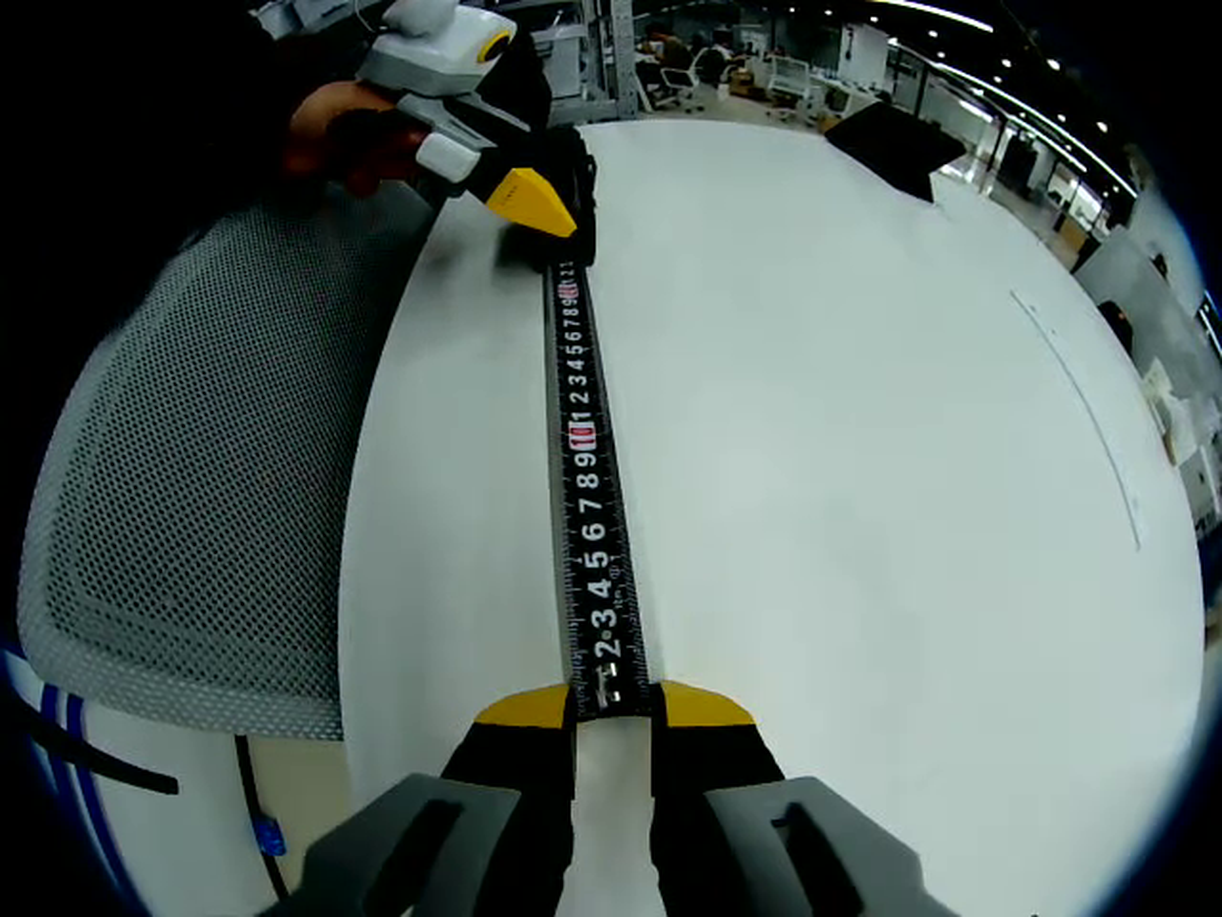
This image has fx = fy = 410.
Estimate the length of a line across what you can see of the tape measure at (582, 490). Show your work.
Real span ~ 2.2 cm
Edges: (554, 494), (619, 486)
Apparent span = sqrt((619 - 554)**2 + (494 - 486)**2) = 65 px
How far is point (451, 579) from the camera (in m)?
0.14
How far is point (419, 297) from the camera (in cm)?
22.6
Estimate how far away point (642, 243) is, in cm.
23.3
